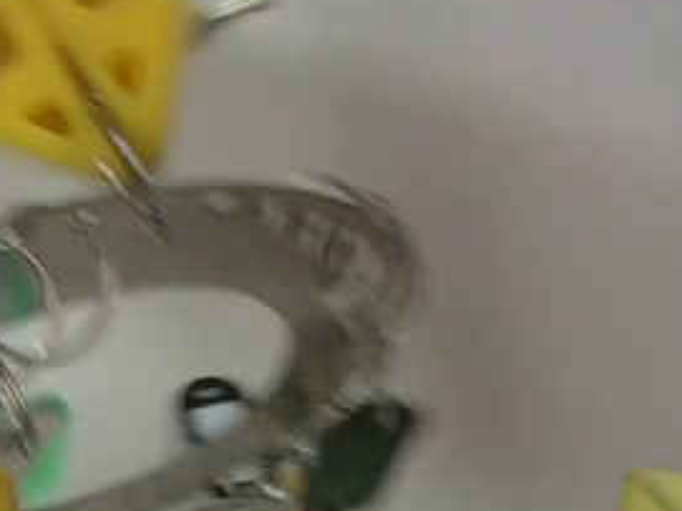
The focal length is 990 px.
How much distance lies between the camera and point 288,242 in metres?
0.165

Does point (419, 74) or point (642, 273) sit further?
point (419, 74)

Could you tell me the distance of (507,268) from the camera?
0.352 meters

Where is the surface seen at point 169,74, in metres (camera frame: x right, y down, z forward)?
(-0.024, -0.026, 0.138)

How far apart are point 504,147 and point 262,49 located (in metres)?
0.103

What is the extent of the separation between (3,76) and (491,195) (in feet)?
0.846

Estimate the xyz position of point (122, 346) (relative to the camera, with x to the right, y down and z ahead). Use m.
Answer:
(-0.069, 0.028, 0.312)

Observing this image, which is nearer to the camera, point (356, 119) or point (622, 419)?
point (622, 419)

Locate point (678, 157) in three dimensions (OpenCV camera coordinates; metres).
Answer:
(0.133, -0.039, 0.394)

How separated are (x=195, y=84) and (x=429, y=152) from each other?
0.305 feet

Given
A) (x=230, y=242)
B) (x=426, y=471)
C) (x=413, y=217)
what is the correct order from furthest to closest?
1. (x=413, y=217)
2. (x=426, y=471)
3. (x=230, y=242)

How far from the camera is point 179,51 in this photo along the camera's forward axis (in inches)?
5.54

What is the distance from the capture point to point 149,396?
30.4 centimetres

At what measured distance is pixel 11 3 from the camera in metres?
0.129

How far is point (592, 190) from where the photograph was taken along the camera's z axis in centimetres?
37.7

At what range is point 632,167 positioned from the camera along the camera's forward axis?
0.387 metres

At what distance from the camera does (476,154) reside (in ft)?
1.239

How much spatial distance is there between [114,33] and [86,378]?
188 millimetres

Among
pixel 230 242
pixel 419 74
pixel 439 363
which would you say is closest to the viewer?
pixel 230 242

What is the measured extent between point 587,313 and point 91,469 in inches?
6.78

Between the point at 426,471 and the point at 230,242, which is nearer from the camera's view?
the point at 230,242

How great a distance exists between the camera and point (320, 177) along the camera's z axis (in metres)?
0.360

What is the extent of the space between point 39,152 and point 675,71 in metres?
0.346
